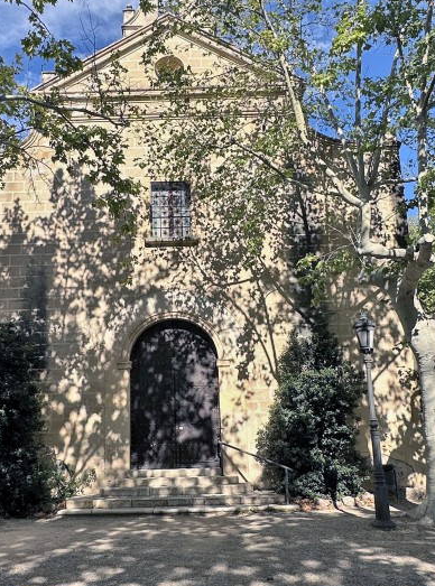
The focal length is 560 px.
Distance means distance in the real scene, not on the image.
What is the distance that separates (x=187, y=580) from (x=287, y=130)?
8.43 meters

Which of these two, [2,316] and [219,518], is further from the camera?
[2,316]

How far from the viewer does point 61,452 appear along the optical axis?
11.7 m

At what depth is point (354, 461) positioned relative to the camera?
11.4 m

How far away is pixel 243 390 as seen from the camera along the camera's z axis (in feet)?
39.7

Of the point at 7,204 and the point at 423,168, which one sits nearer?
the point at 423,168

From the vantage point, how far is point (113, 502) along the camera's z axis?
10859 mm

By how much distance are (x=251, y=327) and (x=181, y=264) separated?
2.09m

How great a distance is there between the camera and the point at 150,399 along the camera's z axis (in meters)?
12.2

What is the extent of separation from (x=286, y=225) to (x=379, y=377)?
12.5 feet

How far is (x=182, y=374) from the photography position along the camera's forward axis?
12.3m

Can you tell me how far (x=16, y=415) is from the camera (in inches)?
433

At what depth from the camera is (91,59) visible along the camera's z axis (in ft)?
44.6

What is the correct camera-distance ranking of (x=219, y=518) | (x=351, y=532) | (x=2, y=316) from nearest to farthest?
(x=351, y=532) < (x=219, y=518) < (x=2, y=316)

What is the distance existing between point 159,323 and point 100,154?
4444 millimetres

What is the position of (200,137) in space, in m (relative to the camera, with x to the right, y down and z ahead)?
(-0.39, -3.42, 12.18)

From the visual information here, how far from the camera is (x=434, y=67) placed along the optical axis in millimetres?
9032

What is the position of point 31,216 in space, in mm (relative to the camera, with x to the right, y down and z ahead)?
(-4298, -1767, 12721)

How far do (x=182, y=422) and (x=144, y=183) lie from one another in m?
5.50

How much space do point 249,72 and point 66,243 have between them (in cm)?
584

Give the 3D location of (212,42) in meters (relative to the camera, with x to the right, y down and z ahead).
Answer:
(-0.13, -6.15, 13.53)

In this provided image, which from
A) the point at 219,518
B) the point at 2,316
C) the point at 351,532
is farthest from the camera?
the point at 2,316
